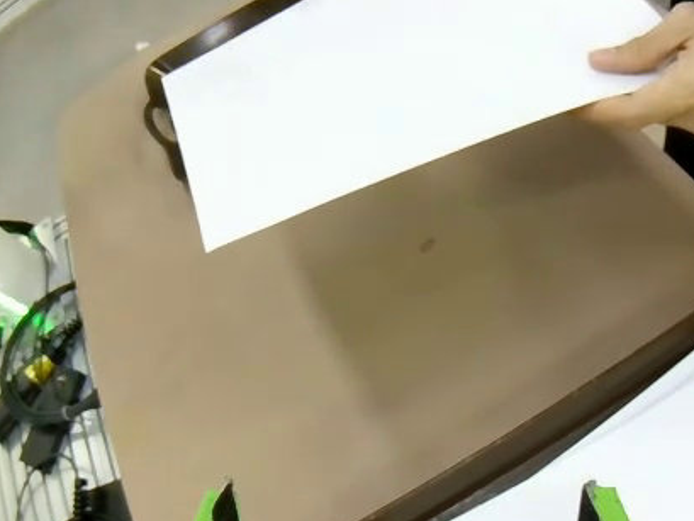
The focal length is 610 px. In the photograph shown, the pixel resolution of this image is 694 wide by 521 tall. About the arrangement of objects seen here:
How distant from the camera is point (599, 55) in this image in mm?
318

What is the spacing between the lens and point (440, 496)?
0.414 metres

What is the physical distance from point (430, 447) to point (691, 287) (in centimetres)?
25.1

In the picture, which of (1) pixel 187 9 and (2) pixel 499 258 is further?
(1) pixel 187 9

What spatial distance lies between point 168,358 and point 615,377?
406 mm

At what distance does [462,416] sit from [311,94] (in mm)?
264

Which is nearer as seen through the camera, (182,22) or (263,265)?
(263,265)

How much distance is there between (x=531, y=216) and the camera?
53.1cm

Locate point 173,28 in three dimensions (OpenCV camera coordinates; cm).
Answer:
(-85.5, -113.7, 278.3)

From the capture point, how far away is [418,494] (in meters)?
0.411

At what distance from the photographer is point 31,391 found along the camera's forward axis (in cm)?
78.6

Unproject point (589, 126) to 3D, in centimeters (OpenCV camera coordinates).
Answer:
(23.6, -13.6, 56.5)

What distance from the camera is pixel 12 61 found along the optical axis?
3.359 meters

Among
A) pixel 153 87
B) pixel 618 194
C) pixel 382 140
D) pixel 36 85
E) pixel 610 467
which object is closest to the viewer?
pixel 382 140

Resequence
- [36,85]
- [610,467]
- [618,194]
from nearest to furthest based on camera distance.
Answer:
[610,467]
[618,194]
[36,85]

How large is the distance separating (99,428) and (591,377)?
60.0 centimetres

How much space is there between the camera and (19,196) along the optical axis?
249.6 centimetres

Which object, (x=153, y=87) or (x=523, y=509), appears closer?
(x=523, y=509)

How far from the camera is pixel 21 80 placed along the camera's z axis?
10.313 feet

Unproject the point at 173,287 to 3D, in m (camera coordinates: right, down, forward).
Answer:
(-0.181, 0.026, 0.624)

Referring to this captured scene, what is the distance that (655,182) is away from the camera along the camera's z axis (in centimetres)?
50.9

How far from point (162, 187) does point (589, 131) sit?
1.588ft

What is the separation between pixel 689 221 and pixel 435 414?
0.279 meters
